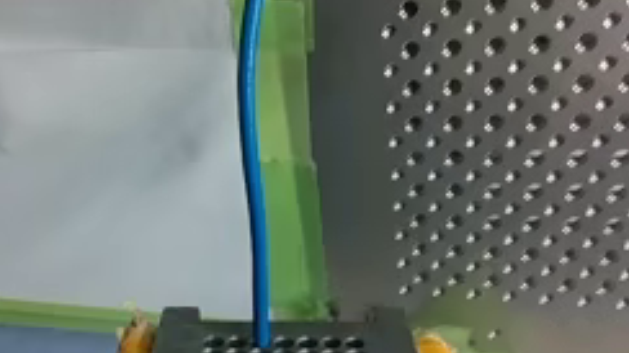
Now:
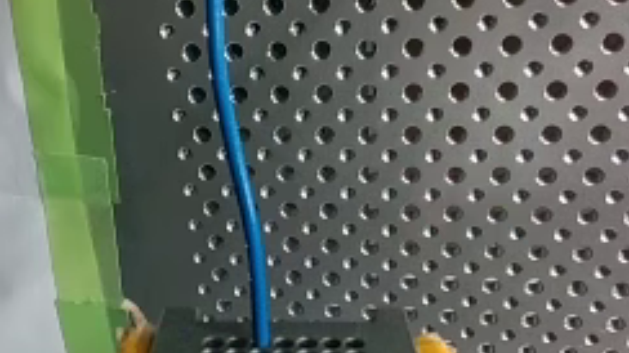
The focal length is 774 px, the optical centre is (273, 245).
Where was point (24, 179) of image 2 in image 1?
[217, 31]
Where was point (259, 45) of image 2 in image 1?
out of view
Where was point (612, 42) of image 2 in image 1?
out of view
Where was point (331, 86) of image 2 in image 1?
out of view
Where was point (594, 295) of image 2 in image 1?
out of view
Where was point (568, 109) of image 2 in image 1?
out of view
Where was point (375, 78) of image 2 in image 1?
out of view
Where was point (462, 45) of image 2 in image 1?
out of view
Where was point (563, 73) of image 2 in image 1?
out of view
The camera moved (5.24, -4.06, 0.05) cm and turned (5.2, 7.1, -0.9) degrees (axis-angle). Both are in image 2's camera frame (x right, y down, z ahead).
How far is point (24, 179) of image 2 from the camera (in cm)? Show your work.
In image 1: (217, 31)
Lens distortion: small
Corrected for the turn = (217, 31) rotated by (-5.2, -7.1, 0.9) degrees = (124, 101)
Parallax in x = 124 - 24 = 100 px
Pixels from centre = 124 - 273 = -149 px
Depth = (focal length * move right - pixels from centre * move ahead) / parallax = (774 * 5.24 - (-149) * 0.05) / 100 = (4055.76 - (-7.45)) / 100 = 4063.21 / 100 = 40.6 cm
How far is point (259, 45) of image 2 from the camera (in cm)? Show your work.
In image 1: out of view, so can't triangulate
Depth ~ 34.7 cm
